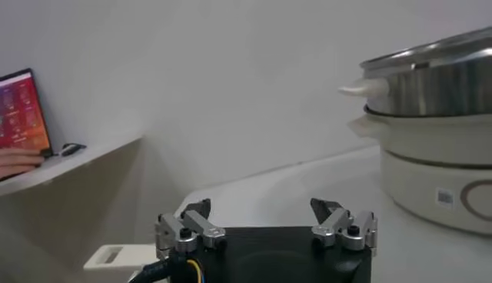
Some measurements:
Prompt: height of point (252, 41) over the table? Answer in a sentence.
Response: Relative to the table, the height of point (252, 41) is 13.6 in.

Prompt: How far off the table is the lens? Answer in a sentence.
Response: The lens's height over the table is 9.8 in.

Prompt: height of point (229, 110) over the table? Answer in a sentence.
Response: Measured up from the table, point (229, 110) is at 7.7 in.

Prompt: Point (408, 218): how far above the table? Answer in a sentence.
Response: Point (408, 218) is 0.0 in above the table.

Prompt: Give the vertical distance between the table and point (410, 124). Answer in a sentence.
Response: Measured up from the table, point (410, 124) is at 5.8 in.

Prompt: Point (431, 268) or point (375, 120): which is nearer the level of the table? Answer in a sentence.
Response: Of point (431, 268) and point (375, 120), point (431, 268) is lower.

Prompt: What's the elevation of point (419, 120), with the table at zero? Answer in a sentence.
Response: Point (419, 120) is 6.1 in above the table.

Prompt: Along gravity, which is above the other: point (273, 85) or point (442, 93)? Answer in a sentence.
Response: Of point (273, 85) and point (442, 93), point (273, 85) is higher.

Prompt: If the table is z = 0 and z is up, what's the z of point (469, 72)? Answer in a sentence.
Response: Relative to the table, the height of point (469, 72) is 7.8 in.

